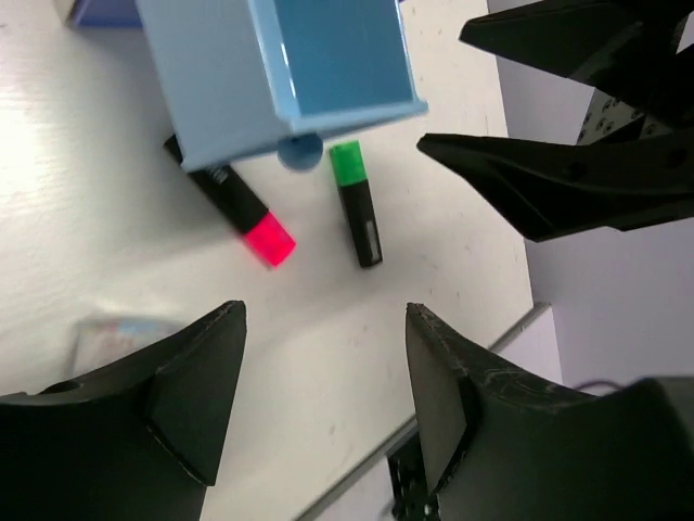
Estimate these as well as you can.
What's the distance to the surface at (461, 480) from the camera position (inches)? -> 3.2
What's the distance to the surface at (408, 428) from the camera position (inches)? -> 16.1
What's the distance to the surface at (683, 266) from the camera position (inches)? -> 20.2
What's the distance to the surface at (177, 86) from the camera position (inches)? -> 6.3
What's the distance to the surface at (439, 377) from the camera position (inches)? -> 3.9
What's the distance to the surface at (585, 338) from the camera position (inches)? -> 24.5
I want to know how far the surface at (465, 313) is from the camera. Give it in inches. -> 19.0
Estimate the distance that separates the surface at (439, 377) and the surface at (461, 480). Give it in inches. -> 0.9
